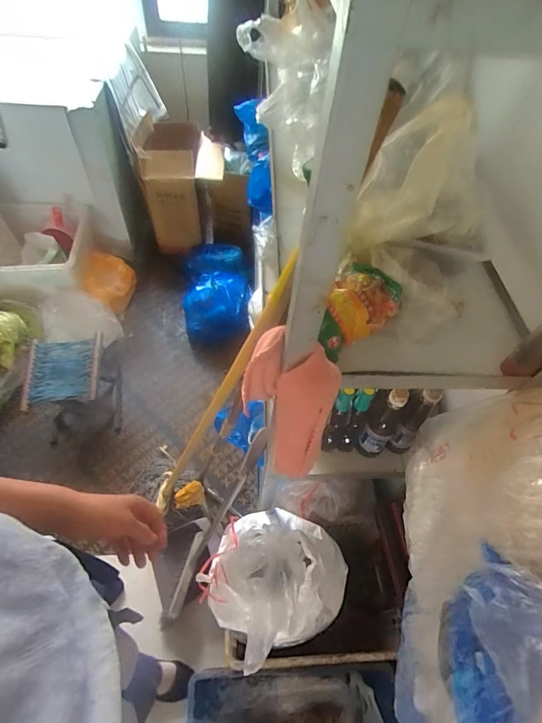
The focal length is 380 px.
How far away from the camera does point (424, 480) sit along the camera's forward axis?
0.625 meters

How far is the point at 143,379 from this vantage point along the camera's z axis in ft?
5.556

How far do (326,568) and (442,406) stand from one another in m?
0.453

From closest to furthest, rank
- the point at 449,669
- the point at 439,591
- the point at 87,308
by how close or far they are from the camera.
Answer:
the point at 449,669 < the point at 439,591 < the point at 87,308

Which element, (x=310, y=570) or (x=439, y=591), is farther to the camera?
(x=310, y=570)

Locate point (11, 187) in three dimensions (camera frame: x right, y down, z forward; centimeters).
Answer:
(-105.5, -70.9, 156.2)

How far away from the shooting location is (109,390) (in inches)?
63.05

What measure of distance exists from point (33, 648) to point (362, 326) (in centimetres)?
47.2

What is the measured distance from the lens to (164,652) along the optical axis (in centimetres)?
112.0

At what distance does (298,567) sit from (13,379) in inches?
50.86

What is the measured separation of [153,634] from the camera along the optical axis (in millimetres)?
1152

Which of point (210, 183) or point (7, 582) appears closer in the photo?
point (7, 582)

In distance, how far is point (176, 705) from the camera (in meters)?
1.051

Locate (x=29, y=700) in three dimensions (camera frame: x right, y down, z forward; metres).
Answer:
(-0.146, 0.205, 0.232)

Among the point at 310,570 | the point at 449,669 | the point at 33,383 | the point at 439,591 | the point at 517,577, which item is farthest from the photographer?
the point at 33,383

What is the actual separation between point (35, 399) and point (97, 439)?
36.4cm

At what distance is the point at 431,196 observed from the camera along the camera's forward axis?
0.546 m

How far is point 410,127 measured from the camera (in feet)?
1.776

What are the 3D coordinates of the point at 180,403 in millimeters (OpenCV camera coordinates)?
(-386, 178, 1631)

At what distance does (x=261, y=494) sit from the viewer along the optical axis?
0.942 m

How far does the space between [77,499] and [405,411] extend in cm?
61.9

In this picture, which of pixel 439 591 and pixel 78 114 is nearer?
pixel 439 591

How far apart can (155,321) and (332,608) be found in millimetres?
1415
